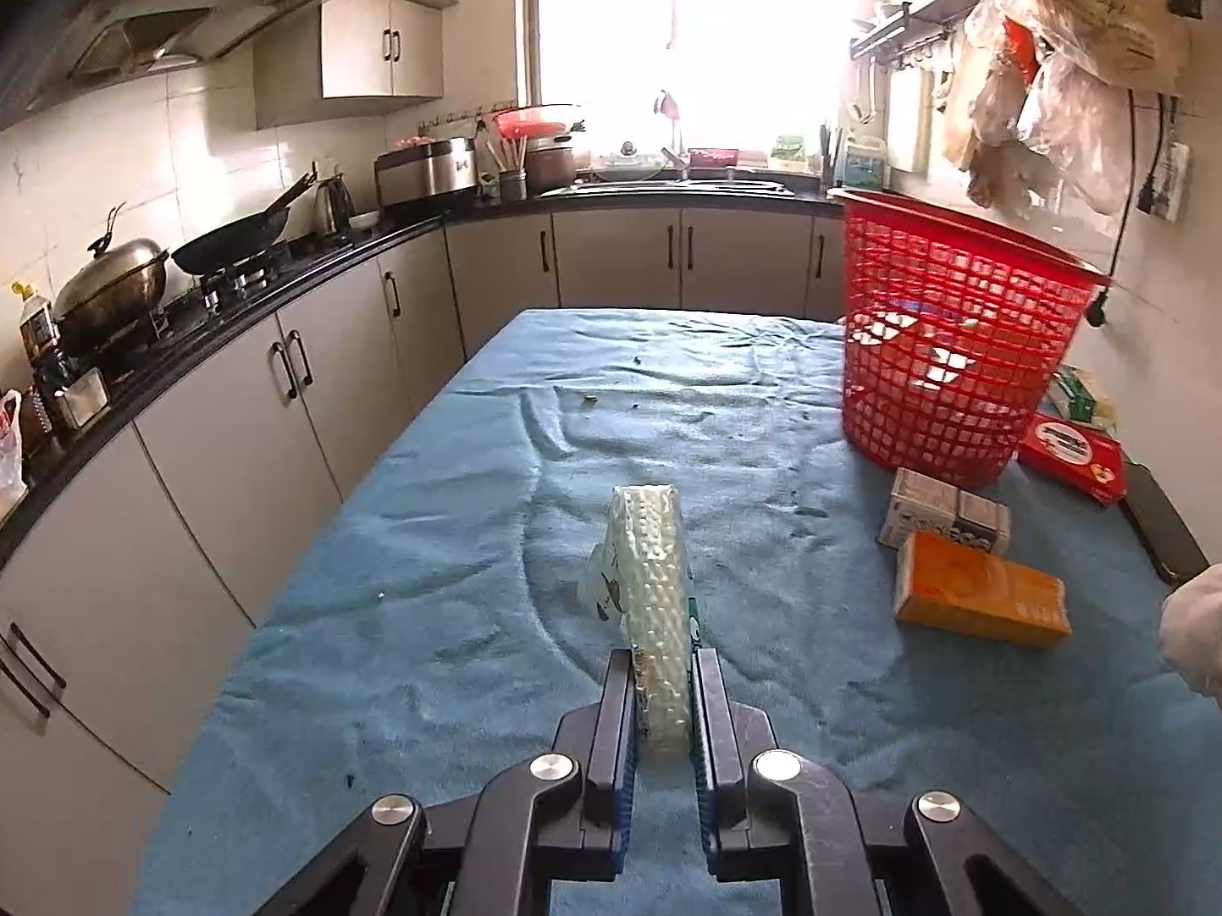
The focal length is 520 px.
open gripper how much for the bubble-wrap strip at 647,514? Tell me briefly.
Edge to edge, the bubble-wrap strip at 647,514 spans 13 millimetres.
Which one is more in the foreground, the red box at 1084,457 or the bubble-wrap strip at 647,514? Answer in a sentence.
Of the red box at 1084,457 and the bubble-wrap strip at 647,514, the camera is closer to the bubble-wrap strip.
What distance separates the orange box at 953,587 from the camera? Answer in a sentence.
The camera is separated from the orange box at 953,587 by 234 millimetres.
